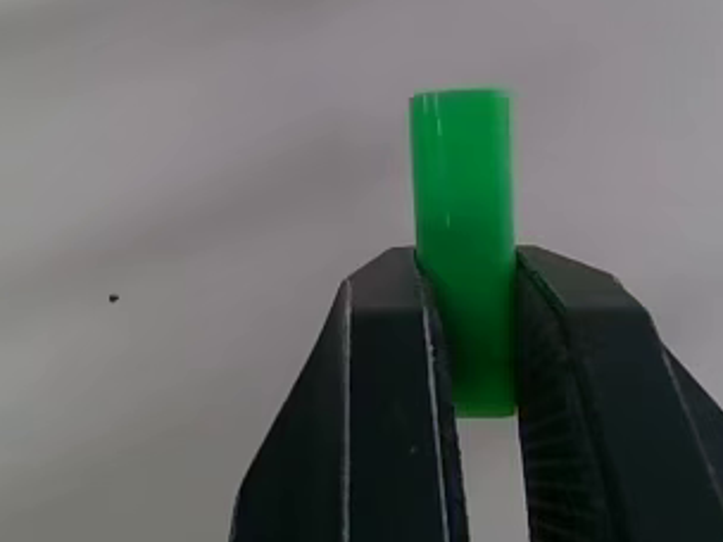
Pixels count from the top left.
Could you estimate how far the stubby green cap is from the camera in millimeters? ~94 millimeters
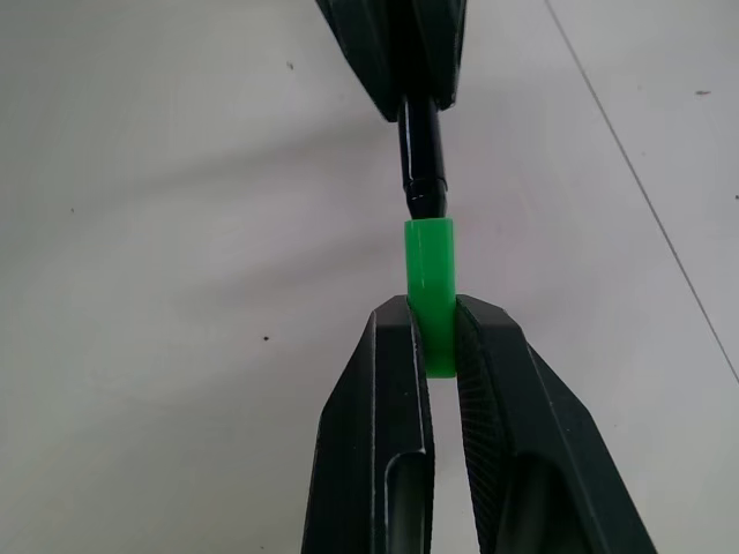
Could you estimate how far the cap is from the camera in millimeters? ~95 millimeters
